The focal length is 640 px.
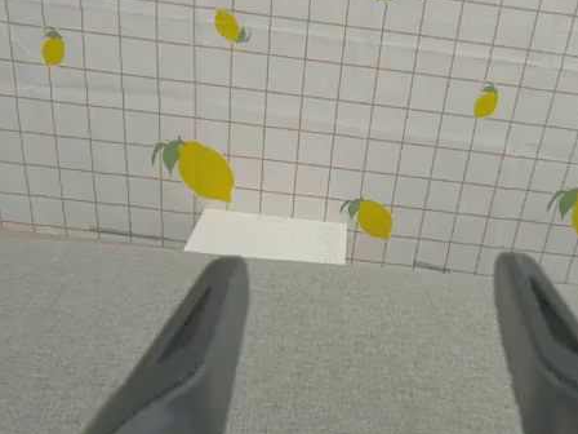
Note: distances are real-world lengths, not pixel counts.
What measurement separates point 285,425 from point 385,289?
14.6 cm

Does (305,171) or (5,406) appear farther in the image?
(305,171)

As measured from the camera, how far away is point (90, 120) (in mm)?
903

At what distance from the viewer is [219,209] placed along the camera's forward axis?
0.95 m

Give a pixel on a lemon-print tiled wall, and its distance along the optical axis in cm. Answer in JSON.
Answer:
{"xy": [248, 47], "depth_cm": 83.6}

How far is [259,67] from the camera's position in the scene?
84.7cm

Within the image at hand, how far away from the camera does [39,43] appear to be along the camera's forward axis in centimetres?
85.9

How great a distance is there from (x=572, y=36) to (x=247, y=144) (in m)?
0.46

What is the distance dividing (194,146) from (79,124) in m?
0.16

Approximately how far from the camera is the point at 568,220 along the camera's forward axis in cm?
90.4

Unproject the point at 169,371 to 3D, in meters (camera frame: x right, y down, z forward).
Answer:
(-0.015, 0.020, 0.083)

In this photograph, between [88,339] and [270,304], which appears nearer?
[88,339]

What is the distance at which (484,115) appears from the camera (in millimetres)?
847

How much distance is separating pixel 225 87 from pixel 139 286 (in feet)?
1.70

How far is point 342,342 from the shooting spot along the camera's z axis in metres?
0.34

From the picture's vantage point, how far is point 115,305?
370mm

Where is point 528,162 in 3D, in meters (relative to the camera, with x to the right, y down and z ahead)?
(0.342, -0.080, 0.870)

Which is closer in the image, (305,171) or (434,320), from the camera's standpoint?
(434,320)
